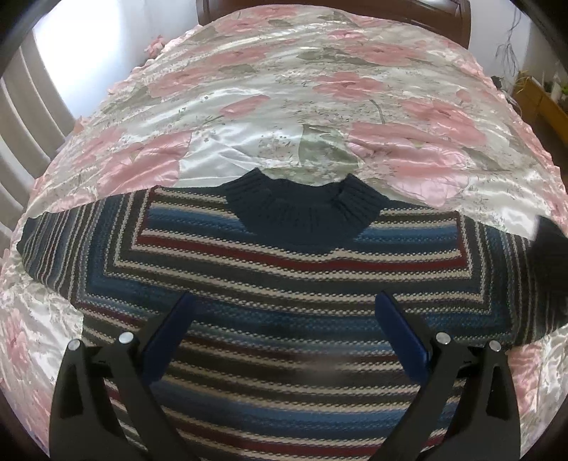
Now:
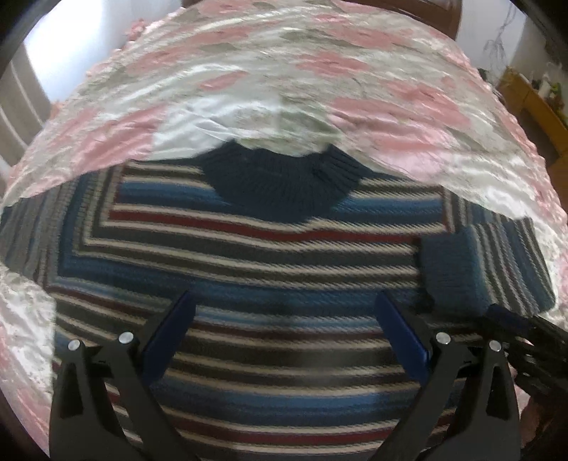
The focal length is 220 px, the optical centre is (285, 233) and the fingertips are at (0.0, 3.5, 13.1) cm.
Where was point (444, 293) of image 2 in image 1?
[456, 317]
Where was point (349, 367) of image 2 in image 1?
[359, 386]
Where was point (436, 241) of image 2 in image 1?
[452, 267]
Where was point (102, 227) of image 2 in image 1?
[130, 250]
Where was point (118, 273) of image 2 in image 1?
[145, 294]
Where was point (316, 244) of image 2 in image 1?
[335, 273]
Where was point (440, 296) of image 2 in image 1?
[452, 320]
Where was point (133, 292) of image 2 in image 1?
[158, 312]
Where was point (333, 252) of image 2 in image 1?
[350, 281]
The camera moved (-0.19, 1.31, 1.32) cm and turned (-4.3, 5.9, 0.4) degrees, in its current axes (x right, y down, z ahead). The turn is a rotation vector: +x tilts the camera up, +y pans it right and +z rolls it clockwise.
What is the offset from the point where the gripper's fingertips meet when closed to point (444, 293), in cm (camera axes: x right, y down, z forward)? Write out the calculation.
Match in image 1: (456, 317)
Lens distortion: too large to triangulate
Estimated depth ≈ 17.3 cm
Right of the camera ≈ 16.1 cm
Down from the camera ≈ 6.0 cm
Offset = (right, down, depth) - fingertips = (16.1, 6.0, 17.3) - (0.0, 3.5, 13.1) = (16.1, 2.5, 4.2) cm
Between the fingers? no
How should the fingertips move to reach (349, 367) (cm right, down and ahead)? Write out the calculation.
Match in image 1: (359, 386)
Lens distortion: too large to triangulate
Estimated depth ≈ 15.1 cm
Right of the camera ≈ 5.3 cm
Down from the camera ≈ 11.1 cm
Offset = (right, down, depth) - fingertips = (5.3, 11.1, 15.1) - (0.0, 3.5, 13.1) = (5.3, 7.6, 2.0) cm
Between the fingers? no
